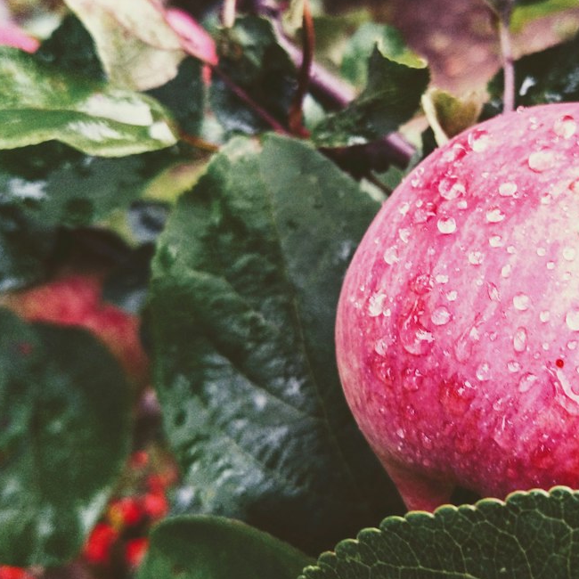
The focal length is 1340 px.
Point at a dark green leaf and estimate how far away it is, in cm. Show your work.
Location: (265, 346)
Edges: (248, 142), (280, 534)
Span in pixels = √((280 - 248)² + (534 - 142)²) = 393 px
Real span ≈ 7.3 cm
Distance from the camera = focal length × real span / span in pixels = 1340 × 7.3 / 393 = 24.9 cm
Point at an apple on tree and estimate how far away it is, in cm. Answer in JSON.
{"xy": [568, 331], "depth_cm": 17.8}
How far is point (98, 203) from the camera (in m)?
0.286
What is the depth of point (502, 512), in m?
0.175
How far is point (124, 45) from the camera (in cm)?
24.1
